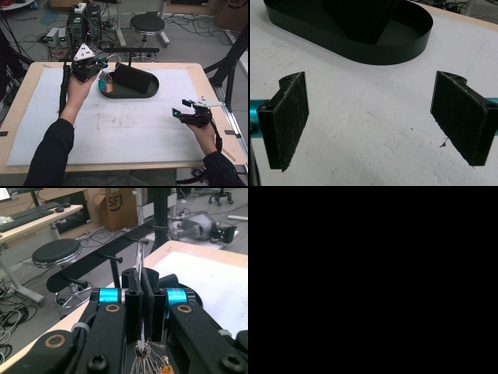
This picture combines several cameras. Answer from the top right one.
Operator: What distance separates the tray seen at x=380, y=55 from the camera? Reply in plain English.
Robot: Estimated at 0.249 m.
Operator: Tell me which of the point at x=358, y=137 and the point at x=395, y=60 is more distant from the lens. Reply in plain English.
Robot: Looks like the point at x=395, y=60.
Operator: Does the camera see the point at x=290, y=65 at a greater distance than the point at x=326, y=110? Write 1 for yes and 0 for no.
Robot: 1
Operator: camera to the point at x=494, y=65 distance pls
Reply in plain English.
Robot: Roughly 0.275 m.
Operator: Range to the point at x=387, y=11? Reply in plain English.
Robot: About 0.255 m.
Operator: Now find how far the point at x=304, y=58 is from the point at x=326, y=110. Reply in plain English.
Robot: approx 0.096 m
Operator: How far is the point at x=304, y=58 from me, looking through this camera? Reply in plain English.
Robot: Depth: 0.259 m.
